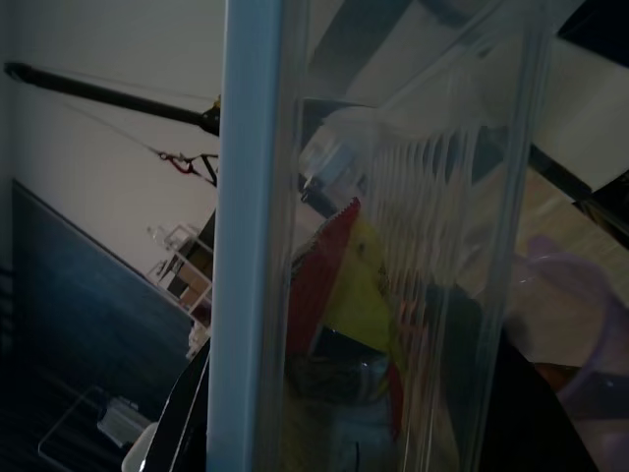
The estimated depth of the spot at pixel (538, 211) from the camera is 16.0 in.
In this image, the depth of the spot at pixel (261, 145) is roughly 2.3 in.
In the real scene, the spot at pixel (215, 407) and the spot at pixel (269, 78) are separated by 1.9 in, point to point.
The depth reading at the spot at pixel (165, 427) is 2.6 in.
